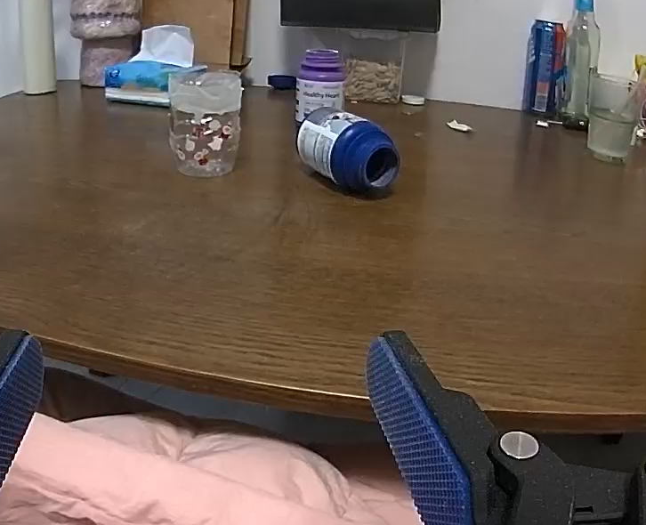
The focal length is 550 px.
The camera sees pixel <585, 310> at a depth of 0.328 m.
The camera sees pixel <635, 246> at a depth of 0.422 m.
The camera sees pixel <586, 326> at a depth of 0.314 m.
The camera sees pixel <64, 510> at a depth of 0.219 m.
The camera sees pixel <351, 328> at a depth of 0.300 m.
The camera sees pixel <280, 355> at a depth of 0.274 m.
